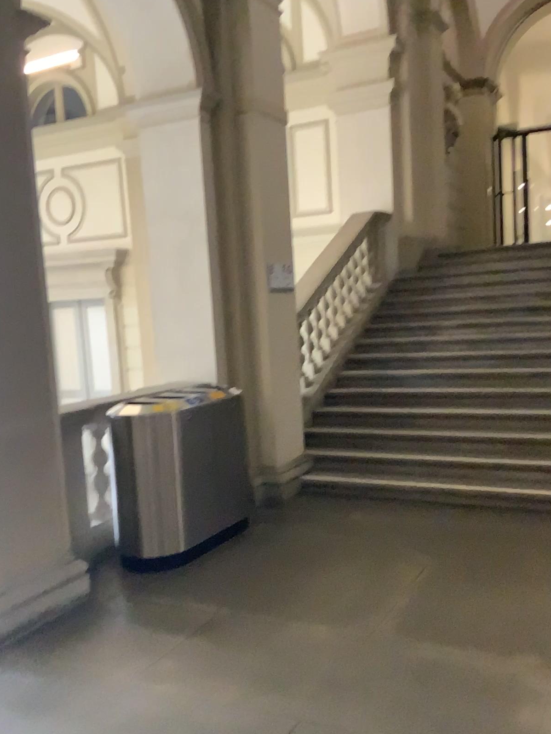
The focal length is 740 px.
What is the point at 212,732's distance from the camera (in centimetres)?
271

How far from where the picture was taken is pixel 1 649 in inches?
137

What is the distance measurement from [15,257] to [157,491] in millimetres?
1577

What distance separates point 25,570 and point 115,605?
20.1 inches

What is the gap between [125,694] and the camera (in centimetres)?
304

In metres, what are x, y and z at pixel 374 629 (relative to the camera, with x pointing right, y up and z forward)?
(0.47, -1.26, 3.49)

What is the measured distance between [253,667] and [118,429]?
5.74 ft

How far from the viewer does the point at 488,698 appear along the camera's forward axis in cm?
282

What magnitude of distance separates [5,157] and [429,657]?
10.4ft

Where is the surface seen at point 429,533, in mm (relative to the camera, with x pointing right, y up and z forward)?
(1001, -1080, 4763)

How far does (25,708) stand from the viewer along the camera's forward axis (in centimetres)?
296

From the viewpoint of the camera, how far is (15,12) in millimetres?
3907

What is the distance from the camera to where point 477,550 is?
174 inches

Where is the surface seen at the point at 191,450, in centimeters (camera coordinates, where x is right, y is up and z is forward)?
(-53, -53, 465)

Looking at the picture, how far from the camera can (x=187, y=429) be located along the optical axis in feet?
15.1

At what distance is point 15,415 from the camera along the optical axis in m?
3.80
